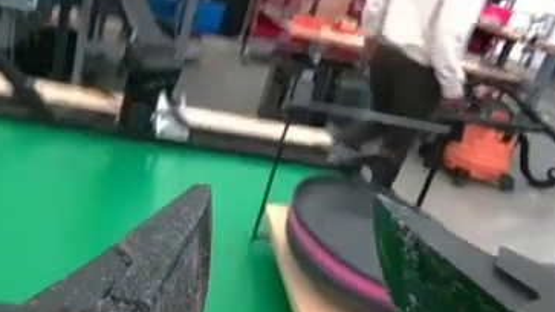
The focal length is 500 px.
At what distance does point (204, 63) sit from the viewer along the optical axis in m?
3.951

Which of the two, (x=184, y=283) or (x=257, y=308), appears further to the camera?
(x=257, y=308)

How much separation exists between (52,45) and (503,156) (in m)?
2.829

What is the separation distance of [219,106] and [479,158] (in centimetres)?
166.3

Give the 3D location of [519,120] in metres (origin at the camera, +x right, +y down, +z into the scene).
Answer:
(1.490, -0.230, 3.181)

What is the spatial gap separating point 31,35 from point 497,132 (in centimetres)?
281.9

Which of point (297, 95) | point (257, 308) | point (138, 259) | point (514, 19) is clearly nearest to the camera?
point (138, 259)

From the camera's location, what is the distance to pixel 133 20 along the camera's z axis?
76.6 centimetres

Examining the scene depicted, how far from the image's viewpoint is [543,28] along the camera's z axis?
130.55 inches

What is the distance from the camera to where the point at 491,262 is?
7.3cm

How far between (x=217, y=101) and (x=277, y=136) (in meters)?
2.424

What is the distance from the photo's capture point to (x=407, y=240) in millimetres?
89

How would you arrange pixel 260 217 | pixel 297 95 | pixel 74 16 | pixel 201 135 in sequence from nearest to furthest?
pixel 260 217 → pixel 201 135 → pixel 74 16 → pixel 297 95

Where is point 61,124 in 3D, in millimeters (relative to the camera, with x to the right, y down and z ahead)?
(-317, -46, 700)

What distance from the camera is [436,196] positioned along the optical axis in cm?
295.4

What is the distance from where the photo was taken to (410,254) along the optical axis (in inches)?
3.45

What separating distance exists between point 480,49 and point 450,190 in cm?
134.1

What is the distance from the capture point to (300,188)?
1.708ft

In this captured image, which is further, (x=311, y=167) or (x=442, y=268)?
(x=311, y=167)

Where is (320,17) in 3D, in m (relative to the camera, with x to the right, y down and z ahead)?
(0.270, -0.893, 3.160)

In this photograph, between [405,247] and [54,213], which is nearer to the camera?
[405,247]

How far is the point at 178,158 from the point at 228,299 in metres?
0.281

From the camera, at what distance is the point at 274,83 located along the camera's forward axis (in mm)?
3279
